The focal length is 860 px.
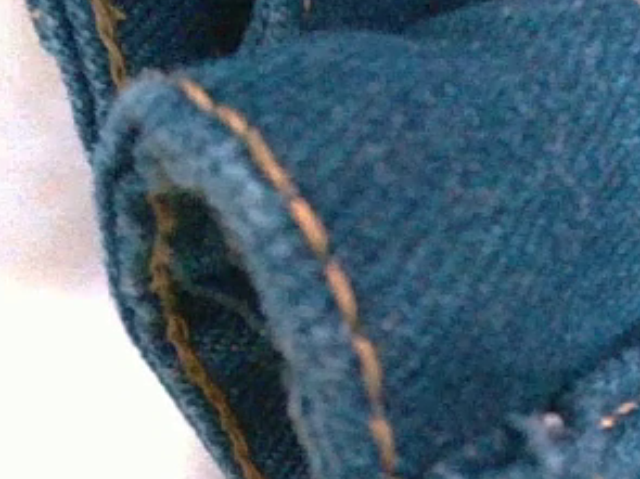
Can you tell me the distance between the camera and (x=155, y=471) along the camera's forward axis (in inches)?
5.61

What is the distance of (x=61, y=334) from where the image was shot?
0.14 meters

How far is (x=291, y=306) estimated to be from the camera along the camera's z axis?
5.3 centimetres

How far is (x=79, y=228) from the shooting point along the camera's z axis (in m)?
0.14

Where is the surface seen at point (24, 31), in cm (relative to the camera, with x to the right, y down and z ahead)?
(-4.3, -3.0, 13.0)

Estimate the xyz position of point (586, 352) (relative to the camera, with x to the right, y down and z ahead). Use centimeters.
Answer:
(2.0, 0.9, 6.3)

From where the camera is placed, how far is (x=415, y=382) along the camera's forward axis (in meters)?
0.06

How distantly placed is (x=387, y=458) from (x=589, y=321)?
0.81 inches

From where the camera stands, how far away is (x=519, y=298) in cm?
6.0

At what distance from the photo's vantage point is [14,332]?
133 millimetres

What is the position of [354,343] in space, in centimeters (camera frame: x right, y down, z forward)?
(0.2, 0.7, 5.4)

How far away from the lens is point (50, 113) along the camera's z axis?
0.435ft

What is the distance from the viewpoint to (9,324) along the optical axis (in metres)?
0.13
